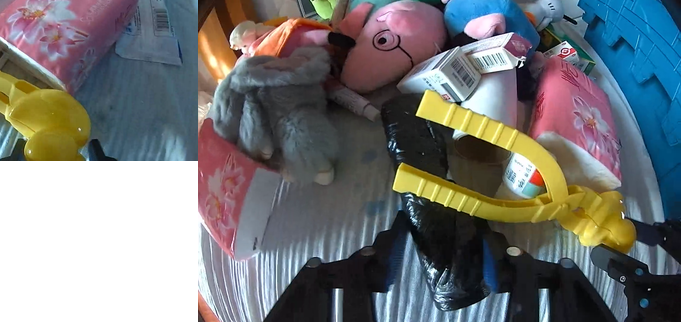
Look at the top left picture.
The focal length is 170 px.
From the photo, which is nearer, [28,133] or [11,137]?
[28,133]

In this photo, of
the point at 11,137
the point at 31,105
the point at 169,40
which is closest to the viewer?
the point at 31,105

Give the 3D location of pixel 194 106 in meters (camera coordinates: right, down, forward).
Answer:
(0.090, 0.021, 0.139)

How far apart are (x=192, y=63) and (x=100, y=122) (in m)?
0.112

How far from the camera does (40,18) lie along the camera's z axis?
112mm

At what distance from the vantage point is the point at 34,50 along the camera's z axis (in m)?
0.102

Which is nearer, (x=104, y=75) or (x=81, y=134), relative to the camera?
(x=81, y=134)

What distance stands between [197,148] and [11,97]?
0.514 feet

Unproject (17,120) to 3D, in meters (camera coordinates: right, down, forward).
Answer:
(-0.049, 0.025, 0.093)

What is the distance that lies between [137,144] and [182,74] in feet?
0.261

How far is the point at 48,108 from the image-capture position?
95 millimetres

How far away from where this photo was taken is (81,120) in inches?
4.04

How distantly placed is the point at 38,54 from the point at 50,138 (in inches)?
2.07

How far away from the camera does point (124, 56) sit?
0.150 meters

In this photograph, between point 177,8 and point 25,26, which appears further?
point 177,8

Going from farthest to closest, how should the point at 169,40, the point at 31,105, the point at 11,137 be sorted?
the point at 169,40 > the point at 11,137 > the point at 31,105

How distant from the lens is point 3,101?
10.5 centimetres

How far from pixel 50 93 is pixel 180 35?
14.8 centimetres

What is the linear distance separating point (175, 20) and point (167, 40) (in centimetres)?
3.5

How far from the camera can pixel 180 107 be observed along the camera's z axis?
0.138 meters

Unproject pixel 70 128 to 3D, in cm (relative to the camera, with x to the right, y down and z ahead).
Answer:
(-1.7, 2.9, 9.8)

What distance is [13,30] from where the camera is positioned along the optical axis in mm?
106

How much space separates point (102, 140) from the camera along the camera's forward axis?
123mm
